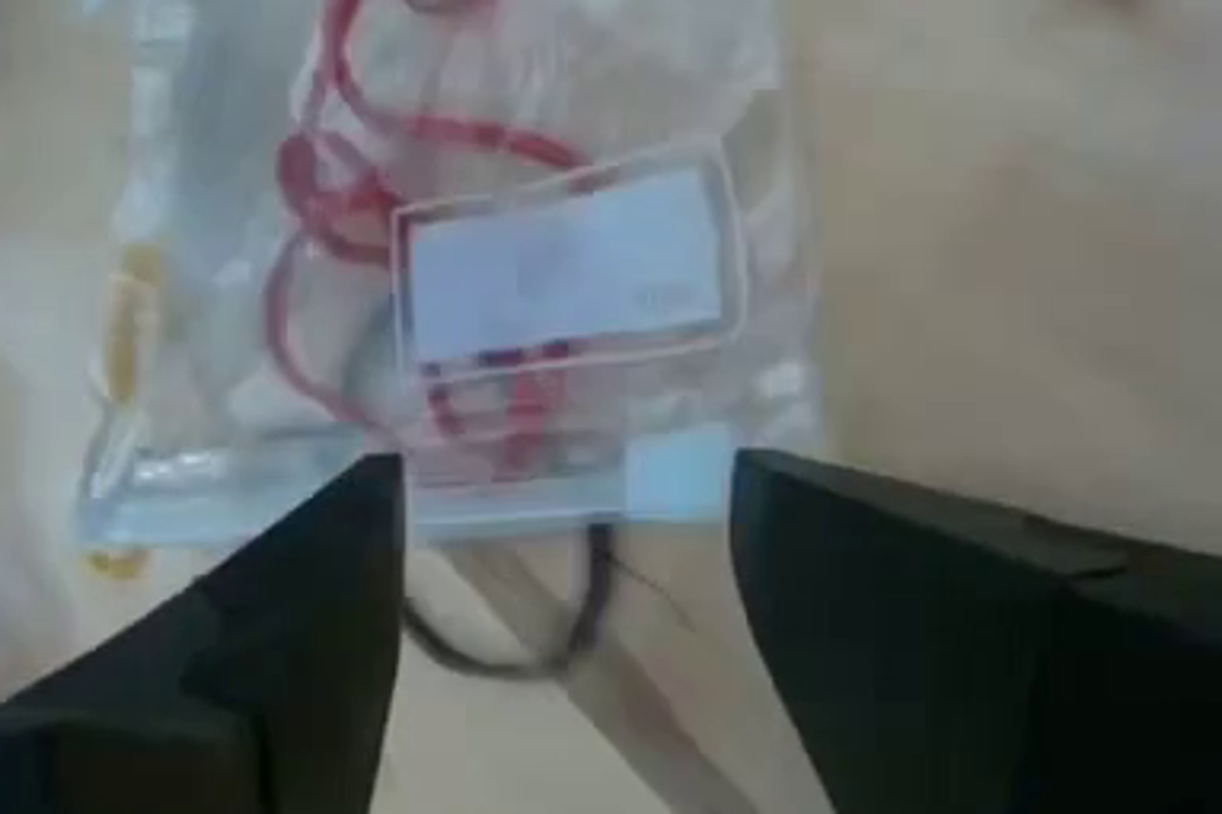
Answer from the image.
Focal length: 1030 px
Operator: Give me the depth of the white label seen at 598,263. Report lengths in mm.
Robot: 143
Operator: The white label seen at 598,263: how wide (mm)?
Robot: 21
